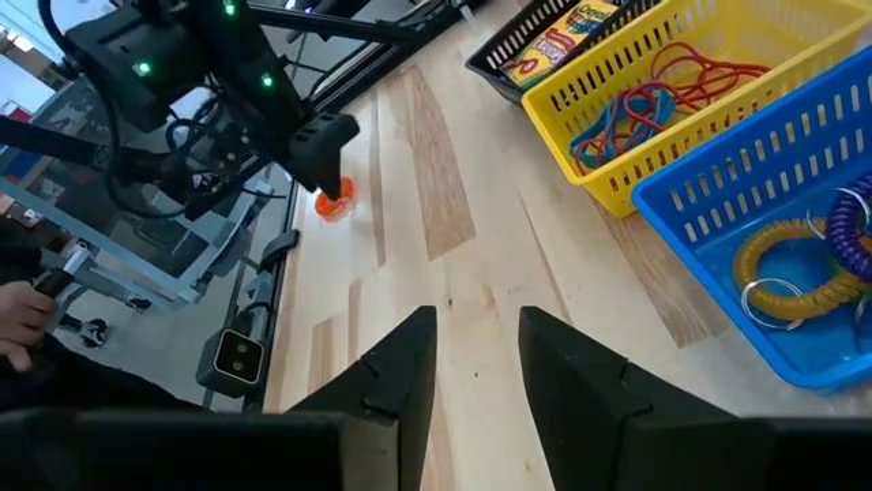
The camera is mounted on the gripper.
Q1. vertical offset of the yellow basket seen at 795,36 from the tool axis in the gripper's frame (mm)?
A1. Up: 80 mm

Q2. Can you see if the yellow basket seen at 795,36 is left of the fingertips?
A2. Nope

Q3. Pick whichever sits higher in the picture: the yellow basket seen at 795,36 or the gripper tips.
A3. The yellow basket seen at 795,36

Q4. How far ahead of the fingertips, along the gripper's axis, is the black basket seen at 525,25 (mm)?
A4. 359 mm

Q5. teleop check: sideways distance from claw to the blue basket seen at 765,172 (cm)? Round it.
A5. Right: 15 cm

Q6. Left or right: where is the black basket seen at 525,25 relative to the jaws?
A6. Right

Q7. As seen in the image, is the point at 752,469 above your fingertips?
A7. Nope

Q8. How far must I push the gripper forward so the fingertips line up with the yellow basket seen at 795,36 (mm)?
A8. 179 mm

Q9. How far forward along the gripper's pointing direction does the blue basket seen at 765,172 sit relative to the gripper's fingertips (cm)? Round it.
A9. 12 cm

